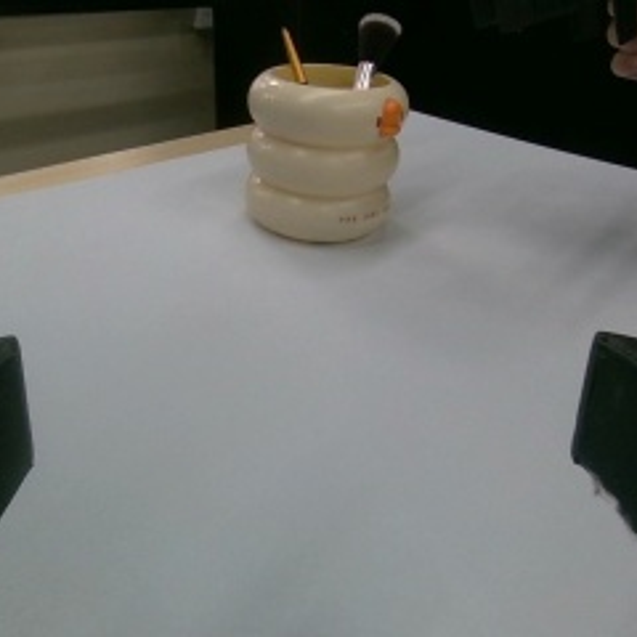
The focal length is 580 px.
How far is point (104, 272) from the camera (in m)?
0.34
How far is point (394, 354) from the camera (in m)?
0.29
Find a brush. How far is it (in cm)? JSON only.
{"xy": [378, 30], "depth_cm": 36.8}
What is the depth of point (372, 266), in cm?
36.3
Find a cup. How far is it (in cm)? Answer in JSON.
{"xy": [325, 152], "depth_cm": 35.1}
